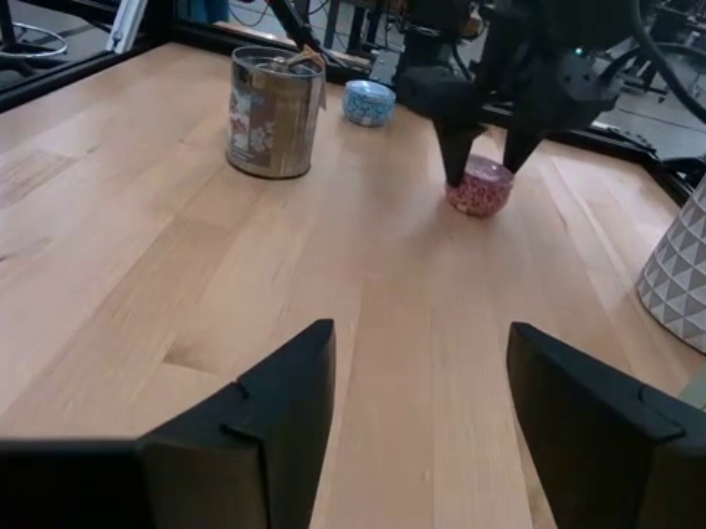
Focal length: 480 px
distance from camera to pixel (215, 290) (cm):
29.7
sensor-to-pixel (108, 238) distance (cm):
31.7
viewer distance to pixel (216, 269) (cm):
31.2
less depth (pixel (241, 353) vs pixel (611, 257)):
pixel (241, 353)
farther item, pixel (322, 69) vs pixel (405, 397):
pixel (322, 69)
